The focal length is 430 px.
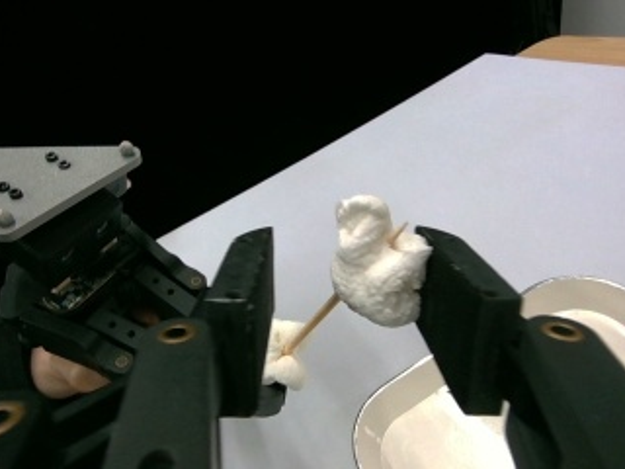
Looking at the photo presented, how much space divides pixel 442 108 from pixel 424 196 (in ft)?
0.537

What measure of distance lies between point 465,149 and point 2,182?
34.4 cm

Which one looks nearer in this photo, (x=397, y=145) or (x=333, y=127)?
(x=397, y=145)

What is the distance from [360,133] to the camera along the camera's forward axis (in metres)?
0.499

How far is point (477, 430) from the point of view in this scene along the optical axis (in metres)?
0.192

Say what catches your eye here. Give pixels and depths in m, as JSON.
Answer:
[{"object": "marshmallow", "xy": [374, 272], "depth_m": 0.091}]

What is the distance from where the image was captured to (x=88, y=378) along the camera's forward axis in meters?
0.213

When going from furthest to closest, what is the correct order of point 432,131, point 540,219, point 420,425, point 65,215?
point 432,131 → point 540,219 → point 420,425 → point 65,215

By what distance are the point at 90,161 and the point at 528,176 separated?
0.961 ft

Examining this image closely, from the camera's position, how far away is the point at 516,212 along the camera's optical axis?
295mm

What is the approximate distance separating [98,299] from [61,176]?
60 mm

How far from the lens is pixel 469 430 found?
0.636 feet

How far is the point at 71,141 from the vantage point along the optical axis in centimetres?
92.3

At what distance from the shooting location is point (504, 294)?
69mm

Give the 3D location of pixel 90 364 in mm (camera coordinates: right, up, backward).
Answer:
(-95, -56, -181)

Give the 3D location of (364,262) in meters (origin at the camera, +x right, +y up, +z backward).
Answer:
(0.011, -0.006, -0.092)

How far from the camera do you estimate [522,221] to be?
28.7 cm

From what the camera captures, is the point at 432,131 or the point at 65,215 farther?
the point at 432,131
